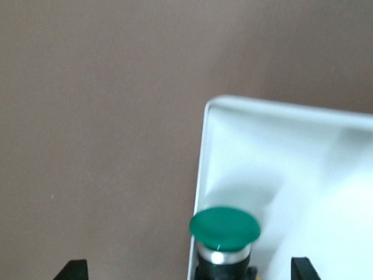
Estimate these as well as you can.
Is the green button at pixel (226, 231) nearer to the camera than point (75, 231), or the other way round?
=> the green button at pixel (226, 231)
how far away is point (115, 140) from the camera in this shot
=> 292 millimeters
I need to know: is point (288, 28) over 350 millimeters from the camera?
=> nope
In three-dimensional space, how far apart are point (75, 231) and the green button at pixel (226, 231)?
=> 174 millimeters
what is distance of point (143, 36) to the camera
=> 271 millimeters
